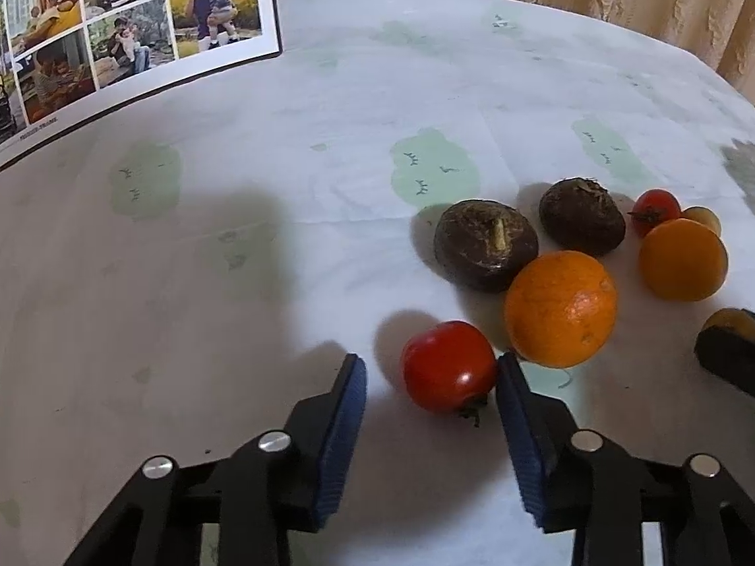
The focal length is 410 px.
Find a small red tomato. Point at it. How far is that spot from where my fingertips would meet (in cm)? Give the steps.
Where the fingertips would meet: pixel (430, 367), depth ≈ 13.1 cm
Small red tomato: pixel (447, 365), depth ≈ 10.9 cm
Forward = object depth − fingertip depth = 10.9 − 13.1 = -2.2 cm
Right of the fingertips ≈ 0.5 cm
Down from the fingertips ≈ -0.6 cm
Total distance = √(forward² + right² + down²) = √((-2.2)² + 0.5² + (-0.6)²) = 2.3 cm
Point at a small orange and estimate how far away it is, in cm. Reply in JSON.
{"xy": [560, 305], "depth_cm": 11.5}
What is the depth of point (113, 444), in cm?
9.3
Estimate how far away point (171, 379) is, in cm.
11.3
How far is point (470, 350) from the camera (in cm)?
11.2
